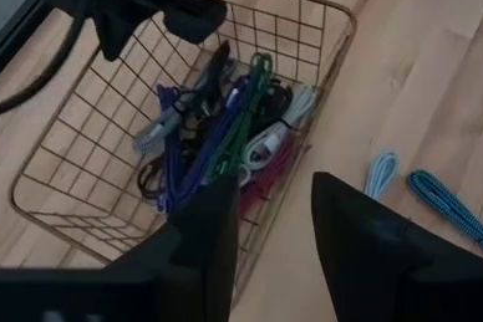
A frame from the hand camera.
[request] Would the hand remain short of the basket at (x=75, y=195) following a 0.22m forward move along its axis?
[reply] yes
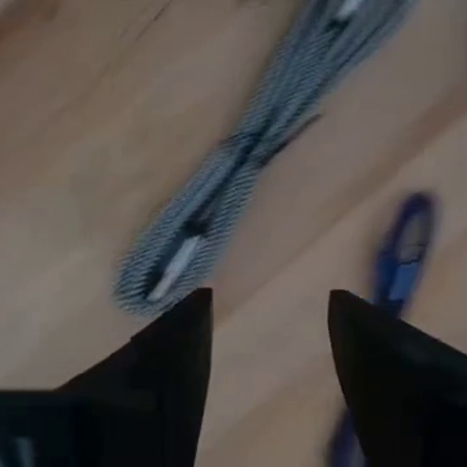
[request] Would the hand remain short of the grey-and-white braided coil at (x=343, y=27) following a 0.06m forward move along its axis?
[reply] yes
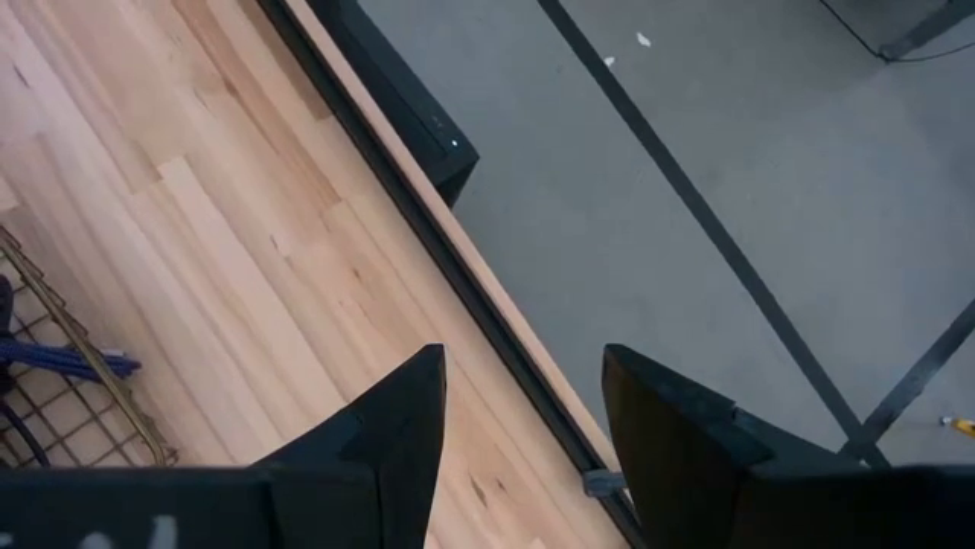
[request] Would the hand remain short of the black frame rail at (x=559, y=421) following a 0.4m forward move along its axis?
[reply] no
